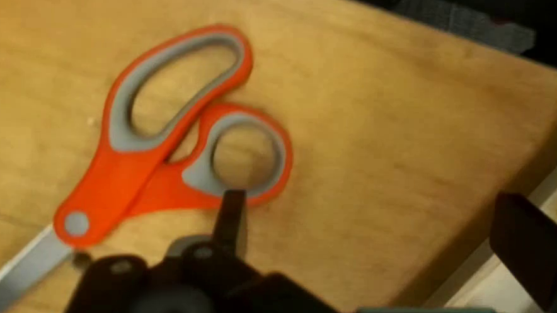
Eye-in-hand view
distance camera the point at (322, 94)
[1] 30.0 centimeters
[2] 20.4 centimeters
-> [2] 20.4 centimeters
How far are the point at (229, 143) and the point at (451, 116) from each other?
[1] 10.0 centimeters
[2] 20.1 centimeters
[3] 40.6 centimeters
-> [1] 10.0 centimeters
Tell me the distance from the camera to the point at (7, 279).
[1] 20.1 centimeters
[2] 50.5 centimeters
[3] 31.8 centimeters
-> [1] 20.1 centimeters
26 centimeters: is the point at (351, 51) farther than that from the camera?
[1] No
[2] Yes
-> [1] No
